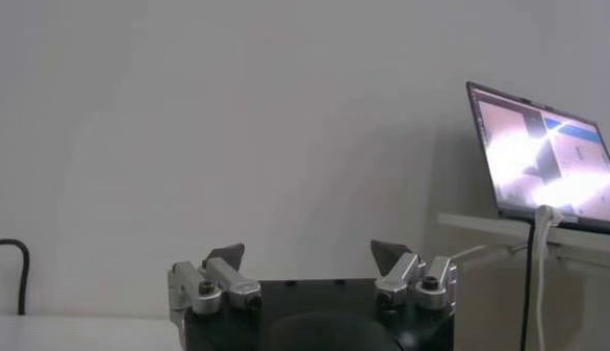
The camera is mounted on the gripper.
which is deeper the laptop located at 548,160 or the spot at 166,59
The laptop located at 548,160.
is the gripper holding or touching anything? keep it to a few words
nothing, it's open and empty
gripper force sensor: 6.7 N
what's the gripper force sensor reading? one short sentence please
the gripper force sensor reads 6.7 N.
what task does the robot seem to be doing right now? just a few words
nothing clear, maybe idle
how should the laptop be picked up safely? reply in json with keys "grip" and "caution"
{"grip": "hold it by the base, not the screen", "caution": "unplug any attached cables first and keep it level"}
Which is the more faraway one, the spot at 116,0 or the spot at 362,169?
The spot at 362,169.
